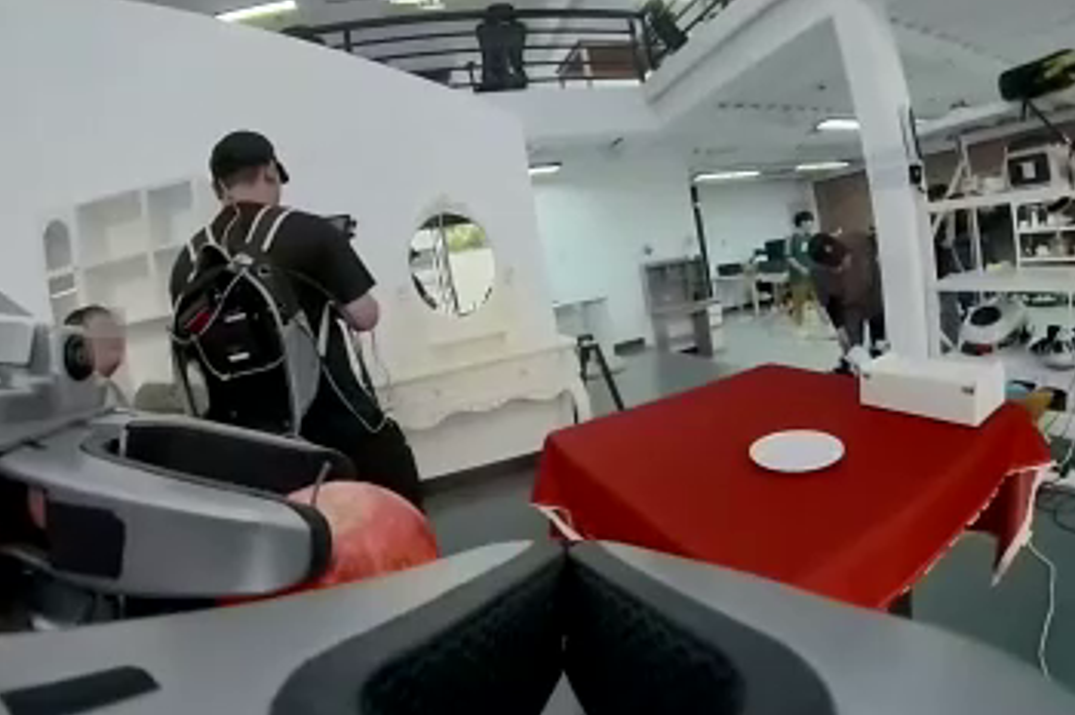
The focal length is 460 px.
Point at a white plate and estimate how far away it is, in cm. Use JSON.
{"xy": [800, 455], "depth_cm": 71.1}
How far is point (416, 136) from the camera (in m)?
2.324
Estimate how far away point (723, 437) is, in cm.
87.0
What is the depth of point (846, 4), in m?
2.107
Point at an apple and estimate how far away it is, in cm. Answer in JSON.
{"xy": [367, 526], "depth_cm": 14.3}
